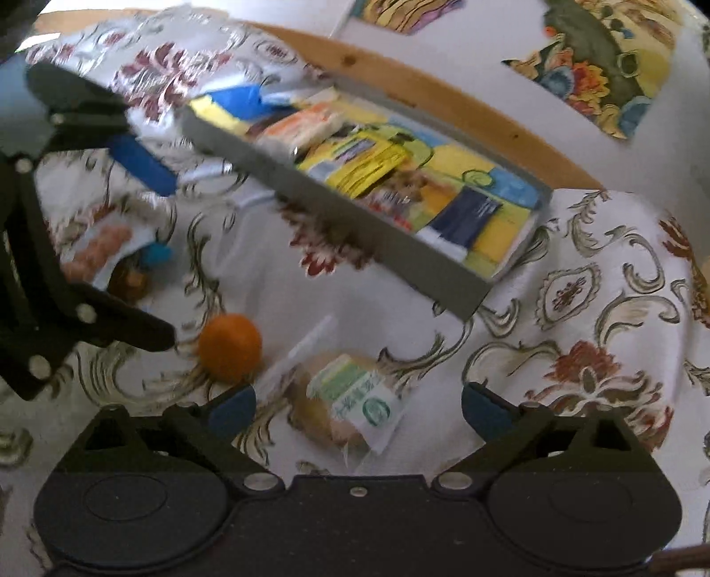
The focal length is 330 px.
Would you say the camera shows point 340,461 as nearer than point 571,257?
Yes

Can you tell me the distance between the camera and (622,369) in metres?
0.134

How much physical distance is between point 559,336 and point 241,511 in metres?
0.193

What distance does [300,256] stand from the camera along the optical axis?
0.688ft

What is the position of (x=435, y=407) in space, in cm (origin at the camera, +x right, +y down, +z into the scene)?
(4.4, 5.8, 18.1)

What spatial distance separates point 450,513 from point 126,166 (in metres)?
0.212

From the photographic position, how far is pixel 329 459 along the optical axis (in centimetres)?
14.9

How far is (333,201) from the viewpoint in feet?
0.694

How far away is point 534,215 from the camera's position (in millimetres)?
305

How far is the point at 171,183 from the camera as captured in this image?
0.171 meters

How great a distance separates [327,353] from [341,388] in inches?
0.92

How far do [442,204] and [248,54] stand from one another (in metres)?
0.362

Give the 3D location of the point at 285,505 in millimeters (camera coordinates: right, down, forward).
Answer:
(-13, 35, 49)

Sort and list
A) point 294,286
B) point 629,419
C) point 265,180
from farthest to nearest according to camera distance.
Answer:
point 265,180 → point 294,286 → point 629,419

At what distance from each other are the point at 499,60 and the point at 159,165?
0.515 metres

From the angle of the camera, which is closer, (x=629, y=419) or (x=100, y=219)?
(x=629, y=419)

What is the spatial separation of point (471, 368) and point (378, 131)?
0.315 meters

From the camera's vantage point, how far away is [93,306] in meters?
0.087

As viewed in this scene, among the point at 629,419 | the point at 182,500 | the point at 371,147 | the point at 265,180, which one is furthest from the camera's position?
the point at 371,147

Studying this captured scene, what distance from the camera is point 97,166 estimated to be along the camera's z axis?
0.711 ft

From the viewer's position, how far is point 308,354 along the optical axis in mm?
192

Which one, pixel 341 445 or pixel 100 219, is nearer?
pixel 341 445

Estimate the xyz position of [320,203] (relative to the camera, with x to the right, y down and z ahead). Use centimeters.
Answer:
(-2.7, -7.0, 21.9)
